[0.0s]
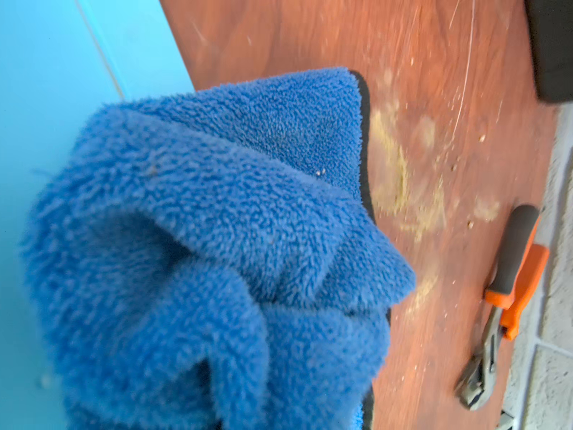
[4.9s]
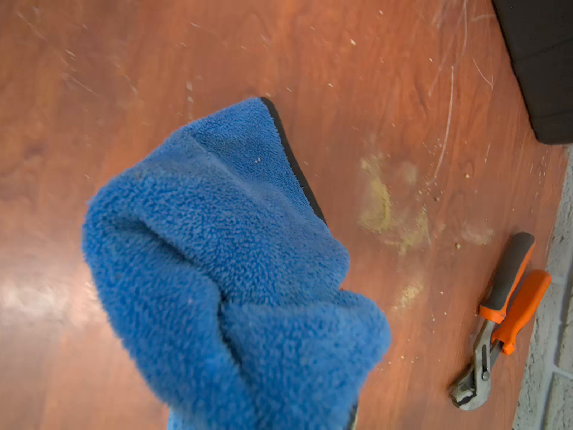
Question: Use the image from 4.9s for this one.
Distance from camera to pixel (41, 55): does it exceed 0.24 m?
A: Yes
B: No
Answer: B

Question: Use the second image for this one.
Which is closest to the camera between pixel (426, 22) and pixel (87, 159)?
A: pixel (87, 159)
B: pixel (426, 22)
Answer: A

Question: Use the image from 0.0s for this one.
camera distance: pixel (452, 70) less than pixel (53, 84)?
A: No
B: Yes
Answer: A

